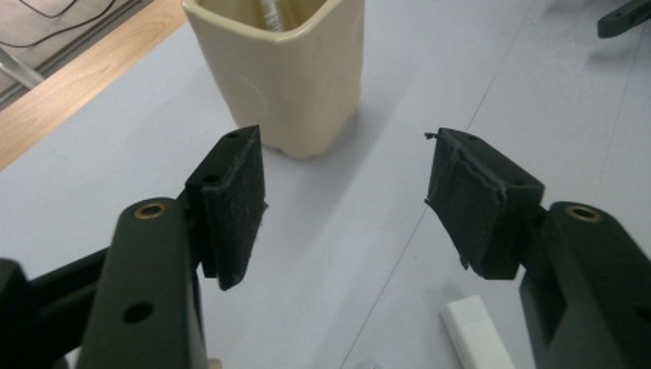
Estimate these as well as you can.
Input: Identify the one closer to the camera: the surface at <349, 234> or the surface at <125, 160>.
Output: surface at <349, 234>
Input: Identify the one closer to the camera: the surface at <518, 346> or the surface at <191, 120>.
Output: surface at <518, 346>
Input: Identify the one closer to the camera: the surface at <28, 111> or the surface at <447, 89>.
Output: surface at <447, 89>
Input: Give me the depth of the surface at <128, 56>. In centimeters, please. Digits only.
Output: 35.9
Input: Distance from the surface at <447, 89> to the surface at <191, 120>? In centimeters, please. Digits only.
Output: 21.5
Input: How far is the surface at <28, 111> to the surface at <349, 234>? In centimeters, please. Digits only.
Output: 34.2
